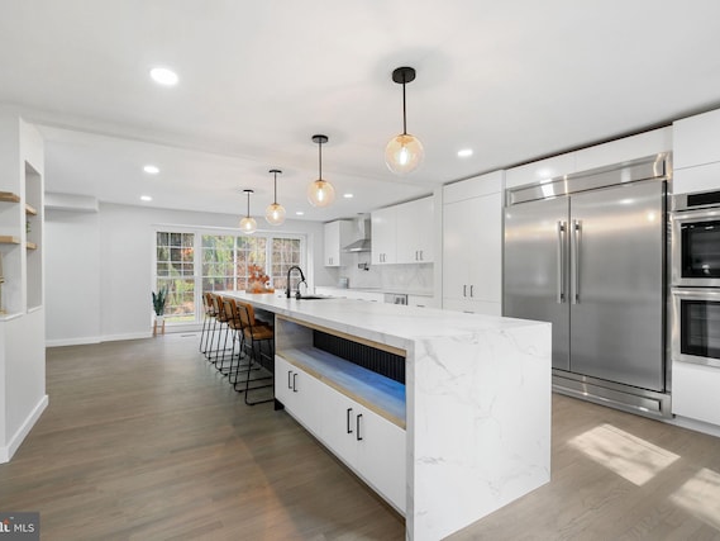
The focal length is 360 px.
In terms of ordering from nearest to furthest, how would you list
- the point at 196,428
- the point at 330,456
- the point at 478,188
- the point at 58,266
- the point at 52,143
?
the point at 330,456, the point at 196,428, the point at 52,143, the point at 478,188, the point at 58,266

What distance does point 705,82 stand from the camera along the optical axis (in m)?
2.41

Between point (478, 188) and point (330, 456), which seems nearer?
point (330, 456)

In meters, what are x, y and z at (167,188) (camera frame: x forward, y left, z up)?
(5.20, 2.79, 1.19)

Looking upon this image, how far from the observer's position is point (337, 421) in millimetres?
2103

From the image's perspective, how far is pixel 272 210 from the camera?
4260mm

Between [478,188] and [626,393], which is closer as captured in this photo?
[626,393]

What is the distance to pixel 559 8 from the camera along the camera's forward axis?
5.65 ft

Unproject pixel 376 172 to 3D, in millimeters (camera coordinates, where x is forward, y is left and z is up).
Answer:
(4510, -204, 1218)

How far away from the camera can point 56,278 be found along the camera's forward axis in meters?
5.82

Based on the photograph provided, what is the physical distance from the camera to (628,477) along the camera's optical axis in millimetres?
2163

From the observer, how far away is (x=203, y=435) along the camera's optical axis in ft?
8.75

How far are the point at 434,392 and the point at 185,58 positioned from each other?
2279 mm

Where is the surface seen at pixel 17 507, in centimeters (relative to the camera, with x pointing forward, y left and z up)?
(186, 178, -123)

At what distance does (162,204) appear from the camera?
254 inches

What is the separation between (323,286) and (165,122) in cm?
555

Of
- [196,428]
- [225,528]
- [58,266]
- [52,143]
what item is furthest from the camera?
[58,266]

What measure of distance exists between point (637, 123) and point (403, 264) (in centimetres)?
407

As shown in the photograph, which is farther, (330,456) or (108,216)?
(108,216)

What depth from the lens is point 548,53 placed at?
81.7 inches

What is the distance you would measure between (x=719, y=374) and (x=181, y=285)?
760 centimetres

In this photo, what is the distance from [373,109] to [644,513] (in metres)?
2.96

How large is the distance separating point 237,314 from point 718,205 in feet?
13.7
